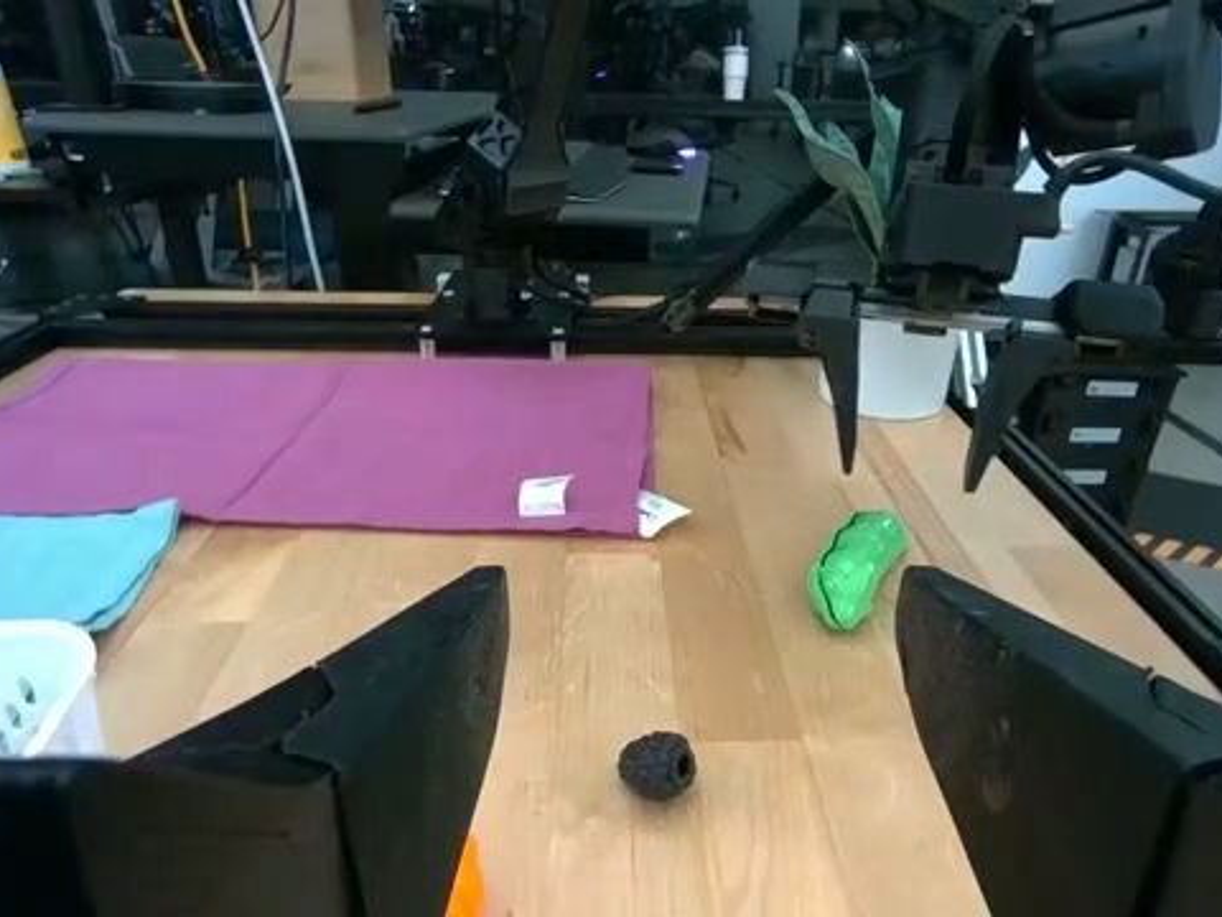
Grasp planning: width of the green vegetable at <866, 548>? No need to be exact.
roughly 3 centimetres
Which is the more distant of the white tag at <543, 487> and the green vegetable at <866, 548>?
the white tag
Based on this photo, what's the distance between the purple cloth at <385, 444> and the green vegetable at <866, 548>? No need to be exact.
roughly 31 centimetres
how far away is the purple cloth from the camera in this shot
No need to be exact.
roughly 53 centimetres
